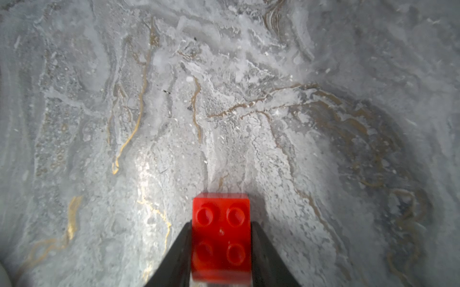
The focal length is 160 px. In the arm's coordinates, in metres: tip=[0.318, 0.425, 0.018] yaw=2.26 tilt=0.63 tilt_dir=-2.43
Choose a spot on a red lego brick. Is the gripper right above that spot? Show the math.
Red lego brick: at (221, 220)
Where the gripper would land: (224, 232)
Offset right in the image: about -0.001 m
Offset up in the image: about 0.008 m
Image right, in the arm's axes = (cos(yaw), sin(yaw)) = (cos(2.26), sin(2.26)) = (-0.636, 0.772)
Image up, in the arm's axes = (-sin(yaw), cos(yaw)) = (-0.772, -0.636)
Move = offset right * image right + offset up * image up = -0.001 * (-0.636, 0.772) + 0.008 * (-0.772, -0.636) = (-0.006, -0.006) m
Goal = tip + move = (0.318, 0.425) + (-0.006, -0.006) = (0.312, 0.419) m
Distance to move = sqrt((-0.006)^2 + (-0.006)^2) = 0.008 m
Lined up (within 0.02 m)? 0.008 < 0.02, so yes
